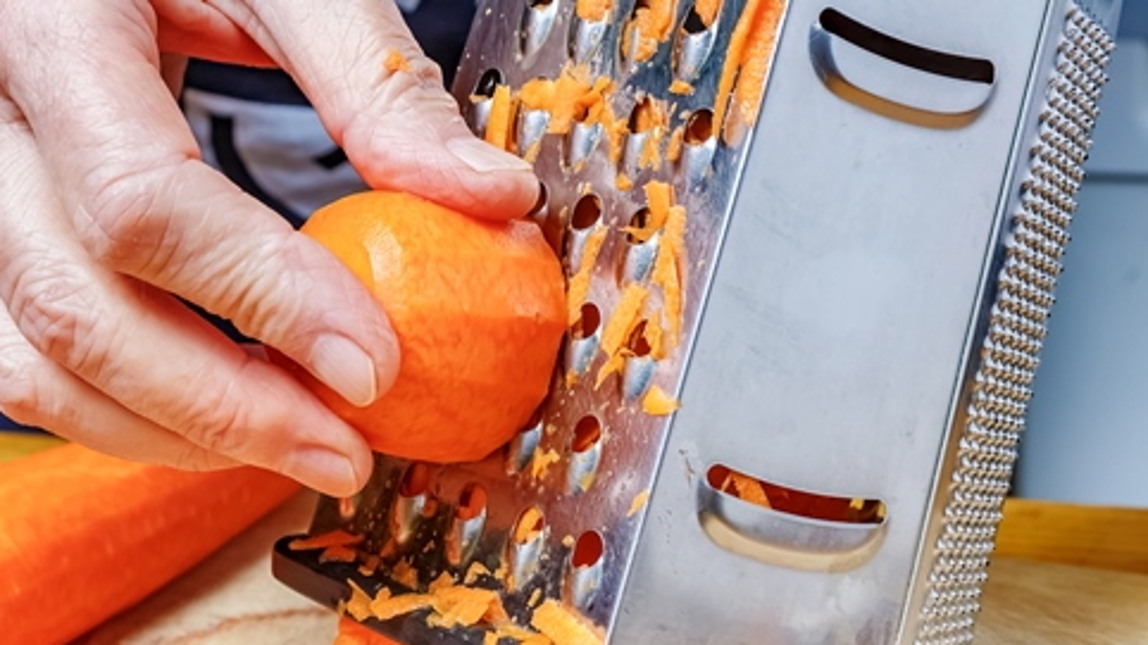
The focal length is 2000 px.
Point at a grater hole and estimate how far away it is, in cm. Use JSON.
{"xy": [796, 498], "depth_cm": 34.5}
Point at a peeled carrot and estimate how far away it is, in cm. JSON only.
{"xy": [8, 565], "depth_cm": 43.8}
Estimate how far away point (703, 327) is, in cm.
33.2
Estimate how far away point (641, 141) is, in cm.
34.6
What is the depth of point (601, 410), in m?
0.347
